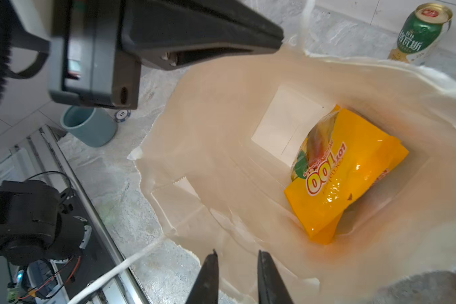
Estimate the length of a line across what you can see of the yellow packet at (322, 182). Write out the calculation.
Physical size ≈ 13.2 cm
Edges: (295, 214), (374, 125)
Size in pixels = √((374 − 295)² + (214 − 125)²) = 119 px
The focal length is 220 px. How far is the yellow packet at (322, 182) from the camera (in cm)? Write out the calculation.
Distance from the camera = focal length × physical size ÷ size in pixels = 220 × 13.2 ÷ 119 = 24.4 cm
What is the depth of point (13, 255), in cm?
28.3
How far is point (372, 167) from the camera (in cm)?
21.4
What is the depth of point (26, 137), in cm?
54.6
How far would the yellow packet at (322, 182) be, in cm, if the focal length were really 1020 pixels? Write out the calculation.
Distance from the camera = focal length × physical size ÷ size in pixels = 1020 × 13.2 ÷ 119 = 113.1 cm
